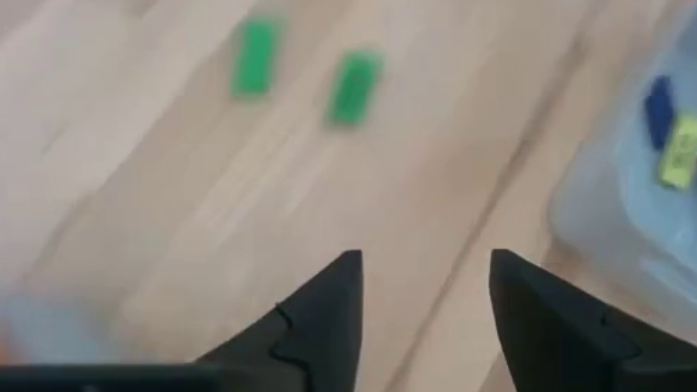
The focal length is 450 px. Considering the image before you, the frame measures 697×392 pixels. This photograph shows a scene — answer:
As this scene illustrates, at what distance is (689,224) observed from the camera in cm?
27.7

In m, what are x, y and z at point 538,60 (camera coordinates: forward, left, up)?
(0.292, -0.128, 0.091)

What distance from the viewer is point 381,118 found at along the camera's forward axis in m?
0.270

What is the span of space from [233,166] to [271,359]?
0.206 m

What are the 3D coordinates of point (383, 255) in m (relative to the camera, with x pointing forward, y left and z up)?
(0.254, -0.020, -0.033)

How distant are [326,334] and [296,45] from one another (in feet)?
0.772

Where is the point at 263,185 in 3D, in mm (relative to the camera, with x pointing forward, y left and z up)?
(254, 47, 6)

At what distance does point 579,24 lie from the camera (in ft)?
0.989

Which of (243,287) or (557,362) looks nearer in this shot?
(557,362)

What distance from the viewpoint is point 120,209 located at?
24.4 cm

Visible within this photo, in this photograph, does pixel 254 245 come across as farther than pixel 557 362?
Yes

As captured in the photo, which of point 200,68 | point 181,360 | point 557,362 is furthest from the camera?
point 200,68

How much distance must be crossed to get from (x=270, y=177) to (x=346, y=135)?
50 millimetres

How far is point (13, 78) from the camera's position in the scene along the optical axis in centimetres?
25.1

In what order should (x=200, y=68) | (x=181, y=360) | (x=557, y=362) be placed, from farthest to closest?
(x=200, y=68)
(x=181, y=360)
(x=557, y=362)

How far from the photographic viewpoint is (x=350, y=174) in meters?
0.261

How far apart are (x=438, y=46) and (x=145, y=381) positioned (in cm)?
28.1

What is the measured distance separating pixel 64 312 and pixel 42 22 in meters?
0.157

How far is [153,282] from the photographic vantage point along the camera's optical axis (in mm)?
238

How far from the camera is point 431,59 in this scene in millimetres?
282

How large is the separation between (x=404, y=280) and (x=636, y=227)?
121 mm

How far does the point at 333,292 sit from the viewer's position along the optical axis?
81 millimetres

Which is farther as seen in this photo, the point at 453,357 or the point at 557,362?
the point at 453,357
